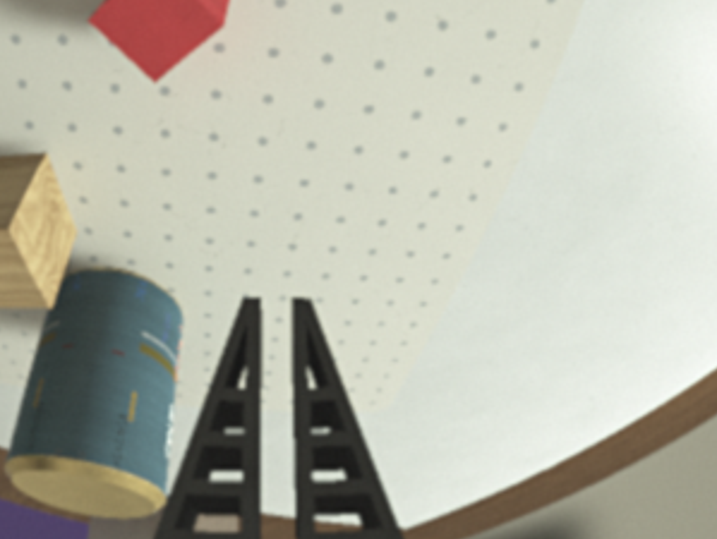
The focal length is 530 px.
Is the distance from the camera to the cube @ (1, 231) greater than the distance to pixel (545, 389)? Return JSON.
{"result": false}
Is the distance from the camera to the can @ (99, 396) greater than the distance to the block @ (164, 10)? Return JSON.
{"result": true}
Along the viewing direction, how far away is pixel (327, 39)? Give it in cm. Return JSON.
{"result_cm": 17.5}
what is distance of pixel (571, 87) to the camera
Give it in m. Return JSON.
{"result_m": 0.203}
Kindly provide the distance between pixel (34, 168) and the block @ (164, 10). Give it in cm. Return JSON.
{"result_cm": 9.9}
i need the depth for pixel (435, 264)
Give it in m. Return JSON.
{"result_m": 0.274}
